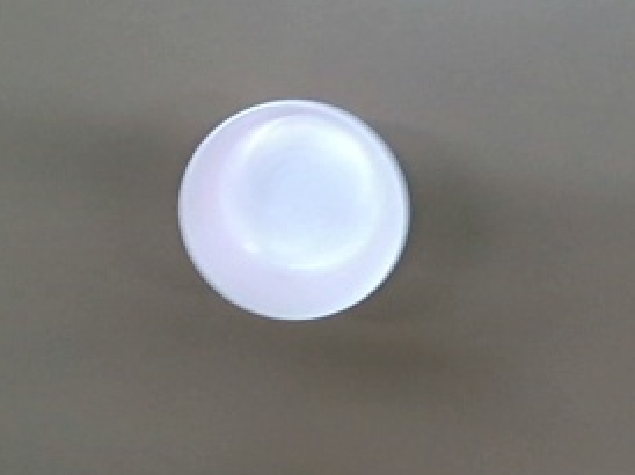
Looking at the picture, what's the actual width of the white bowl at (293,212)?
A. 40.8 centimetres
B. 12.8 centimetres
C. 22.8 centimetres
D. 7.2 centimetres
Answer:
B. 12.8 centimetres
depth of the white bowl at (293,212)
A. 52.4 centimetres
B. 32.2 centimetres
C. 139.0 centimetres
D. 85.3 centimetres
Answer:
A. 52.4 centimetres
